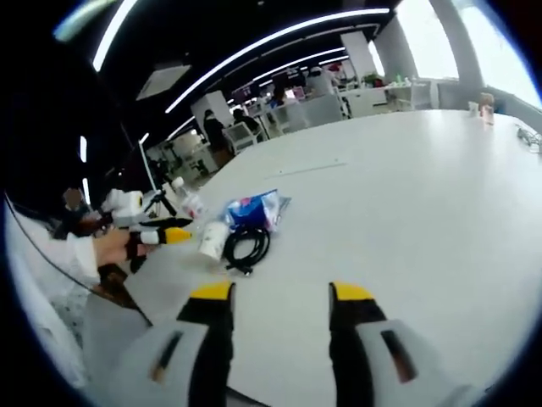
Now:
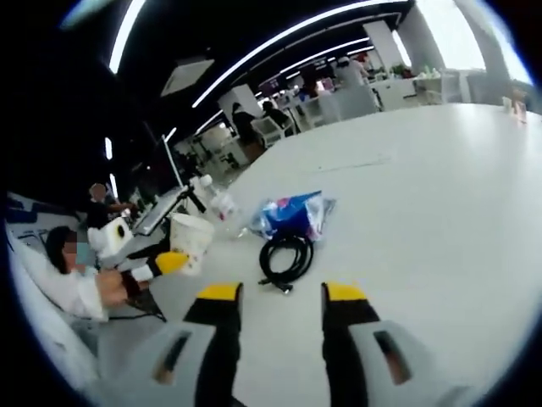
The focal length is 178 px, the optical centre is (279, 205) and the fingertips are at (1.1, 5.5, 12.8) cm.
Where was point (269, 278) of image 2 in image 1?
[233, 264]
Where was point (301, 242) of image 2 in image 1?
[260, 233]
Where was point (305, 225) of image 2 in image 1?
[262, 218]
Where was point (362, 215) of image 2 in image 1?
[314, 210]
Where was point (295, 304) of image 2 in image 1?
[255, 284]
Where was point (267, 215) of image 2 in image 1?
[231, 212]
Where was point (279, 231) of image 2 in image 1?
[241, 225]
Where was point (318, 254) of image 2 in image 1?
[273, 243]
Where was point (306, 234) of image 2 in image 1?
[263, 226]
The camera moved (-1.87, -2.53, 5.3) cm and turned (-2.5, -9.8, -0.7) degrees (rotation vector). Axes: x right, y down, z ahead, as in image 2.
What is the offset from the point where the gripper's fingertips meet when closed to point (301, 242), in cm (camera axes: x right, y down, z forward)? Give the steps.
In image 1: (260, 233)
Lens distortion: small
Without the rotation = (260, 233) rotated by (2.5, 9.8, 0.7) degrees = (290, 225)
Disparity in y = 225 - 242 = -17 px
Pixels from centre = 225 - 205 = 20 px
Depth = (focal length · move down - pixels from centre · move ahead) / disparity = (178 · (-2.53) - 20 · 5.3) / (-17) = (-450.34 - 106) / (-17) = -556.34 / (-17) = 32.7 cm
Right of the camera ≈ 4.3 cm
Down from the camera ≈ 6.8 cm
From the fingertips = (right, down, depth) - fingertips = (4.3, 6.8, 32.7) - (1.1, 5.5, 12.8) = (3.2, 1.3, 19.9) cm
Would the fingertips close on that exact spot? no
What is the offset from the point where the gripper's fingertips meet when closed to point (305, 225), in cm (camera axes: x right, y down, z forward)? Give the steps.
In image 1: (262, 218)
Lens distortion: small
Without the rotation = (262, 218) rotated by (2.5, 9.8, 0.7) degrees = (292, 210)
Disparity in y = 210 - 225 = -15 px
Pixels from centre = 210 - 205 = 5 px
Depth = (focal length · move down - pixels from centre · move ahead) / disparity = (178 · (-2.53) - 5 · 5.3) / (-15) = (-450.34 - 26.5) / (-15) = -476.84 / (-15) = 31.8 cm
Right of the camera = (x - centre x) · depth / focal length = (305 - 279) · 31.8 / 178 = 4.6 cm
Down from the camera = (y - centre y) · depth / focal length = (225 - 205) · 31.8 / 178 = 3.6 cm
From the fingertips = (right, down, depth) - fingertips = (4.6, 3.6, 31.8) - (1.1, 5.5, 12.8) = (3.5, -1.9, 19.0) cm
Would the fingertips close on that exact spot? no
